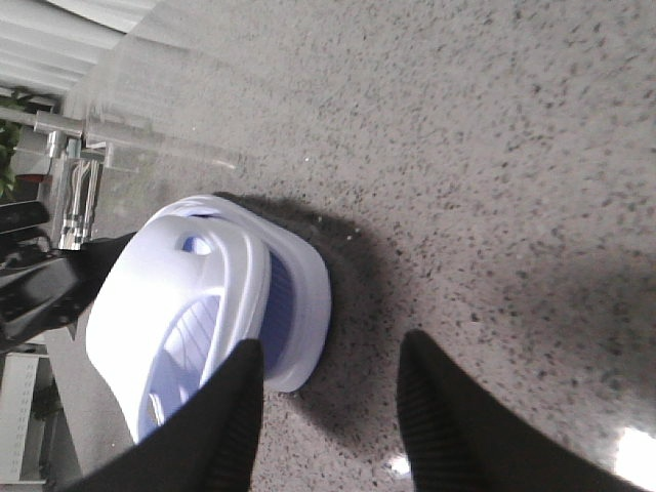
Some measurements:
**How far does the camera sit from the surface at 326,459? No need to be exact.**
Roughly 10in.

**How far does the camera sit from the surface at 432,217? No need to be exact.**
Roughly 8in.

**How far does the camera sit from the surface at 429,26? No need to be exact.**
Roughly 9in.

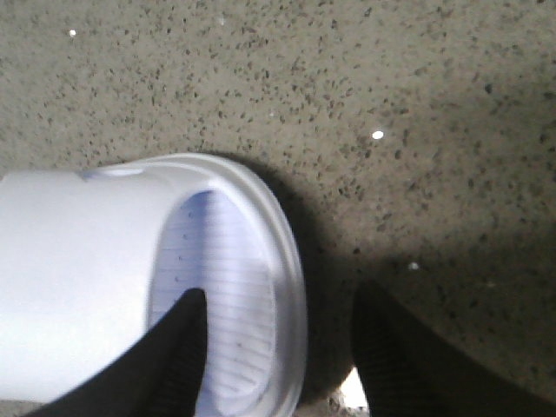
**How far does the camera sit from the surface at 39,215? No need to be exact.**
Roughly 6in.

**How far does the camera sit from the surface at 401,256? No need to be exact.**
Roughly 5in.

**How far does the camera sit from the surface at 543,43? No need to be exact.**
Roughly 5in.

